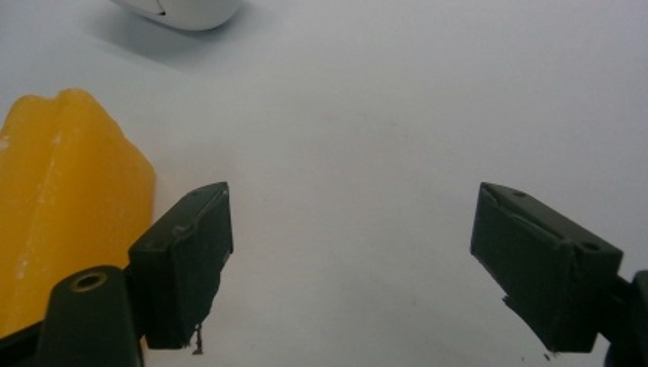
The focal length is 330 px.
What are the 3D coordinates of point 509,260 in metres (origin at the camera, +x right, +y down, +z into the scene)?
(0.045, 0.018, 0.079)

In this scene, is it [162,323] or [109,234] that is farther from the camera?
[109,234]

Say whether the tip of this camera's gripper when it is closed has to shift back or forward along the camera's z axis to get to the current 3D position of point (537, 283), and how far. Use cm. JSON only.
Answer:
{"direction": "back", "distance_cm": 4.1}

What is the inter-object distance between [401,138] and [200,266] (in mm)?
148

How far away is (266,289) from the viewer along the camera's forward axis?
0.512 ft

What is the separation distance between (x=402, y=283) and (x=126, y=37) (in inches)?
11.05

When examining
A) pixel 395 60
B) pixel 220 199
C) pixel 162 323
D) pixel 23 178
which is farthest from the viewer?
pixel 395 60

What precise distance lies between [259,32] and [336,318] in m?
0.216

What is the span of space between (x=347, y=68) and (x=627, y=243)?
0.181 metres

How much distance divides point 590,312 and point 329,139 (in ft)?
0.497

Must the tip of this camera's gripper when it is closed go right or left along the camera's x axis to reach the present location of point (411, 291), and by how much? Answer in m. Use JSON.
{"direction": "right", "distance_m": 0.032}

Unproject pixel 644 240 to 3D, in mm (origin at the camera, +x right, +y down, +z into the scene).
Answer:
(149, 26, 153)

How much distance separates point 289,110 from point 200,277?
6.06 inches

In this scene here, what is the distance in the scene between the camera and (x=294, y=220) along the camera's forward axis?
0.173 metres

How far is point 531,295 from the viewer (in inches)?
2.86

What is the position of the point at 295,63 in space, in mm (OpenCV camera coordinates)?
(-19, -86, 235)

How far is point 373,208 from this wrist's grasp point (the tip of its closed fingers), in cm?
6.4

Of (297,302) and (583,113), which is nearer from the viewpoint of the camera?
(297,302)

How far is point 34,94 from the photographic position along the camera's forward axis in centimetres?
24.1

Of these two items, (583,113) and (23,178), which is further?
(583,113)

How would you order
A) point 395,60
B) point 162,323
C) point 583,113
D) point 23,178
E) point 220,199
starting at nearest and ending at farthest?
point 162,323, point 220,199, point 23,178, point 583,113, point 395,60

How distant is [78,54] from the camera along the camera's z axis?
0.260 metres

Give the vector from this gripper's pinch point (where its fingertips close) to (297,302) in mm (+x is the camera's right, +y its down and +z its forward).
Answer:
(-21, 46, 40)

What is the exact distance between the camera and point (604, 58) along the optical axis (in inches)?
8.45

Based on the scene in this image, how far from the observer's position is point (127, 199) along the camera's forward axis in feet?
0.502

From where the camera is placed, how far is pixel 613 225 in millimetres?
158

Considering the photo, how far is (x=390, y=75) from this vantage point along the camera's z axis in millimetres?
222
